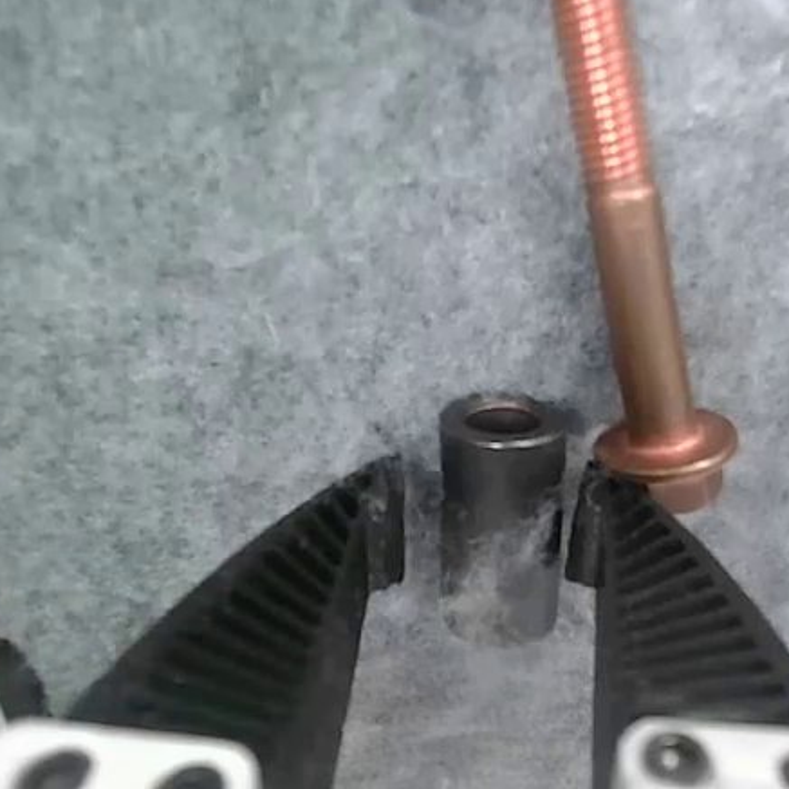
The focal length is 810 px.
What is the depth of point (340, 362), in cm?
12.3
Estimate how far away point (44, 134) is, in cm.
10.7
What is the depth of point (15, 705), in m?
0.130
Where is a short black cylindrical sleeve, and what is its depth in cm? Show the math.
Pixel: (502, 508)
Opposite edges: (504, 394), (504, 645)
Size in pixels = 645 - 394 = 251 px
Physical size ≈ 3.7 cm
Distance = focal length × physical size / size in pixels = 810 × 3.7 / 251 = 11.9 cm
